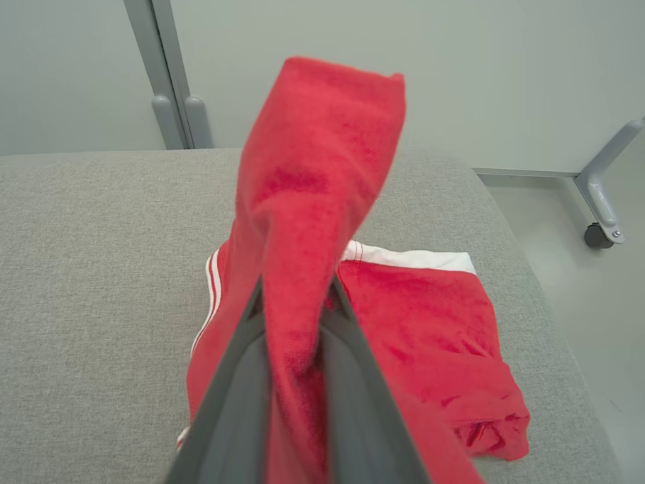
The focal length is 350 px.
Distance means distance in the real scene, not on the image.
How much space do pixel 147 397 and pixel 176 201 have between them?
20.0 cm

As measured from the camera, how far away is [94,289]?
29.5 cm

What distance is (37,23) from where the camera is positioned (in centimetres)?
52.3

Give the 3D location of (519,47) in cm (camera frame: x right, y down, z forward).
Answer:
(36.1, -35.7, 66.7)

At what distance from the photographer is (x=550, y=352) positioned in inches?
12.84

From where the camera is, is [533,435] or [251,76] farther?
[251,76]

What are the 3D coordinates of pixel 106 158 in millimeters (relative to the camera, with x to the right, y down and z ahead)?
(-275, -106, 416)

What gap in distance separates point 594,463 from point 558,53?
2.301ft

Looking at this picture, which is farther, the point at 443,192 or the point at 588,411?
the point at 443,192

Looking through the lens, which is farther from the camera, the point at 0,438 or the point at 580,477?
the point at 580,477

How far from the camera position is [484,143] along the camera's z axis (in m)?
0.858

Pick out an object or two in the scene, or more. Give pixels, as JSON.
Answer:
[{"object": "garment", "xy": [320, 198]}]

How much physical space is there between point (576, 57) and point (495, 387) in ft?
2.355

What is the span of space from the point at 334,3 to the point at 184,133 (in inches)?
16.19

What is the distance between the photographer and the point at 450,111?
772 millimetres

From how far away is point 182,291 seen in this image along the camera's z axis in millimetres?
308

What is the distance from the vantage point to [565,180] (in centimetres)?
106.1

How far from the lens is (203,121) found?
0.728 m
